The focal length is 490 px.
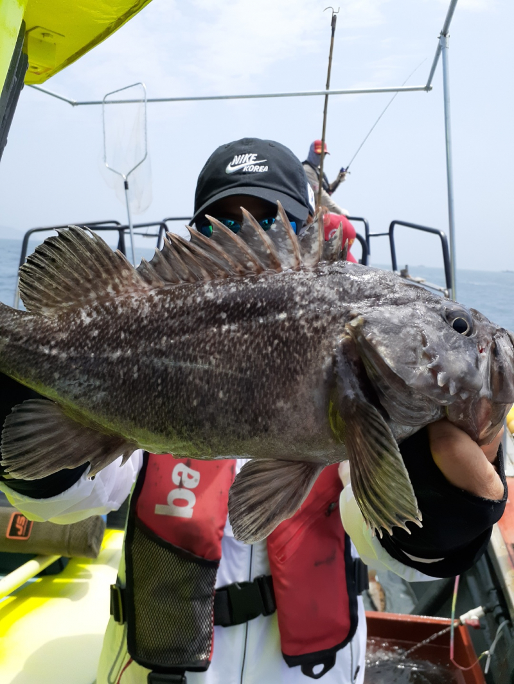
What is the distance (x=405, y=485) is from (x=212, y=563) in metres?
1.15

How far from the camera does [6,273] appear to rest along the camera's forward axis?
233 inches

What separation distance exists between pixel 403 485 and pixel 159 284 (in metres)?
0.84

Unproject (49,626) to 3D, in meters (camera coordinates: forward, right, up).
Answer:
(3.01, -1.26, -1.74)

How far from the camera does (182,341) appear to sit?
1332 mm

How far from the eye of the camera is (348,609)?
2068 millimetres

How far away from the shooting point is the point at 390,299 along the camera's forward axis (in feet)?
4.19

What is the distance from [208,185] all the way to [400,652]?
10.8 feet

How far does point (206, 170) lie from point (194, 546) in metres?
1.85

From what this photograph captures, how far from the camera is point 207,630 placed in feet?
6.47

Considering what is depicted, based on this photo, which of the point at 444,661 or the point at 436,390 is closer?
the point at 436,390

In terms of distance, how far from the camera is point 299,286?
4.33 ft

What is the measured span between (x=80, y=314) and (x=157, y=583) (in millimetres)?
1247

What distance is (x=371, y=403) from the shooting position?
47.5 inches

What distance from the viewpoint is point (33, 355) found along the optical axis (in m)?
1.40

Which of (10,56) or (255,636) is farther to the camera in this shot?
(255,636)

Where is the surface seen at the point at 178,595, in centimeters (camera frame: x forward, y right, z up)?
(200, -32, -103)

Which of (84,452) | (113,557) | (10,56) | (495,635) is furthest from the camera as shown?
(113,557)

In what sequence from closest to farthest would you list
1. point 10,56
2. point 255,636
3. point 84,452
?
point 10,56
point 84,452
point 255,636

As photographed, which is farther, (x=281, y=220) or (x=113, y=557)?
(x=113, y=557)

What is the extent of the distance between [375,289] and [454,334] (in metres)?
0.23

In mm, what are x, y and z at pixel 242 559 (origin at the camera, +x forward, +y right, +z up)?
(2135, -63, -941)

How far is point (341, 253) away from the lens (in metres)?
1.38
